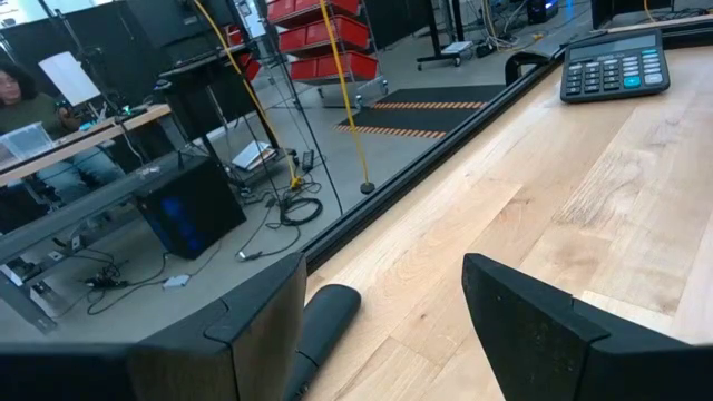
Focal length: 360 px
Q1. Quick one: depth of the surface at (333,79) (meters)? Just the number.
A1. 3.67

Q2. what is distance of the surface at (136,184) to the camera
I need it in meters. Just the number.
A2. 2.23

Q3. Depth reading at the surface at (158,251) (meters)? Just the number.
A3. 2.60

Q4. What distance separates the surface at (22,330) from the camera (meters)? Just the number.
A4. 2.24

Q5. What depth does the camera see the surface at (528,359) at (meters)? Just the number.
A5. 0.08

